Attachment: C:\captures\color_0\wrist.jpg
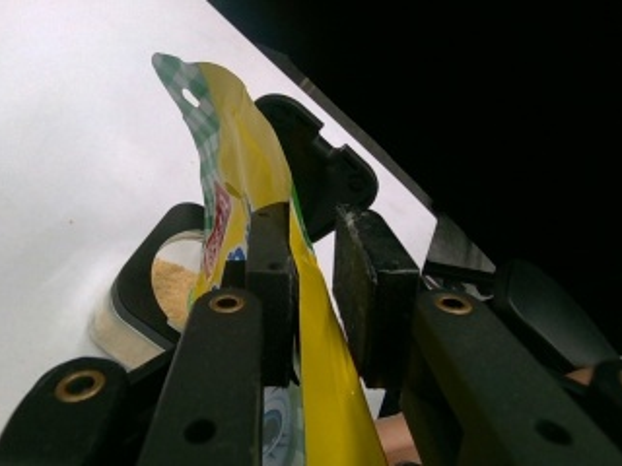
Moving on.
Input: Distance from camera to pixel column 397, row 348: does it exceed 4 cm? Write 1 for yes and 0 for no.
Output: 1
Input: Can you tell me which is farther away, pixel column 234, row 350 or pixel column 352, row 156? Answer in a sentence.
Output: Comparing pixel column 234, row 350 with pixel column 352, row 156, the object at greater depth is pixel column 352, row 156.
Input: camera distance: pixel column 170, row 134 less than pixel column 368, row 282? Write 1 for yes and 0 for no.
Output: 0
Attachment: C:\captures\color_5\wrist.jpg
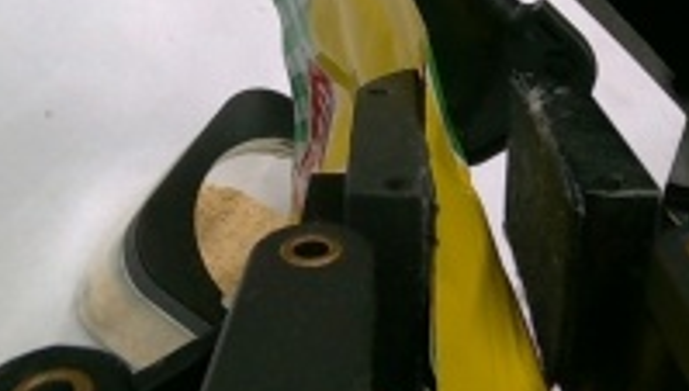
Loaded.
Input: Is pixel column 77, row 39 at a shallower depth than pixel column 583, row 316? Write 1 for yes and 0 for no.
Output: 0
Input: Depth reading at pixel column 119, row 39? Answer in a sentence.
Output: Judging by eye, pixel column 119, row 39 is 30.5 cm from the camera.
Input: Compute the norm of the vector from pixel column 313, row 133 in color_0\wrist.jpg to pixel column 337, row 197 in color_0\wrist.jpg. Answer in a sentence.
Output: Pixel column 337, row 197 in color_0\wrist.jpg lies at a distance from pixel column 313, row 133 in color_0\wrist.jpg of about 3.3 cm.
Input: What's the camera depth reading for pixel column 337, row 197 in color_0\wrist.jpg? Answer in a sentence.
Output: The camera sees pixel column 337, row 197 in color_0\wrist.jpg at a depth of 20.6 cm.
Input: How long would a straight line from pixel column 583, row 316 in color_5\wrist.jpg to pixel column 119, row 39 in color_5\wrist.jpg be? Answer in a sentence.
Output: From pixel column 583, row 316 in color_5\wrist.jpg to pixel column 119, row 39 in color_5\wrist.jpg it is 26.3 cm.
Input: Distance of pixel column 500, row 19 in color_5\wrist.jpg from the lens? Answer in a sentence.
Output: The camera is separated from pixel column 500, row 19 in color_5\wrist.jpg by 19.2 cm.
